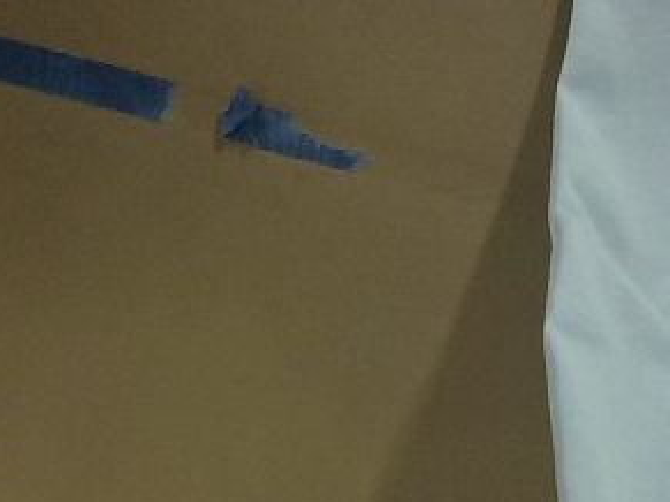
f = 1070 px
1. What's the distance to pixel 477,427 from the camera position? Measure in inches. Round it. Reply in plain English.
The z-distance from the camera to pixel 477,427 is 10 inches.
2. What's the distance to pixel 519,58 from the camera position? Measure in inches. Round it. Reply in plain English.
The z-distance from the camera to pixel 519,58 is 10 inches.
3. What's the distance to pixel 615,305 from the camera position? Measure in inches. Round it. Reply in plain English.
The z-distance from the camera to pixel 615,305 is 10 inches.
4. What's the distance to pixel 360,102 from the camera position? Measure in inches. Round it. Reply in plain English.
The z-distance from the camera to pixel 360,102 is 10 inches.
5. What's the distance to pixel 37,417 from the camera position? Measure in inches. Round it. Reply in plain English.
The z-distance from the camera to pixel 37,417 is 11 inches.
6. What's the distance to pixel 358,199 from the camera position? Measure in inches. Round it. Reply in plain English.
The z-distance from the camera to pixel 358,199 is 10 inches.
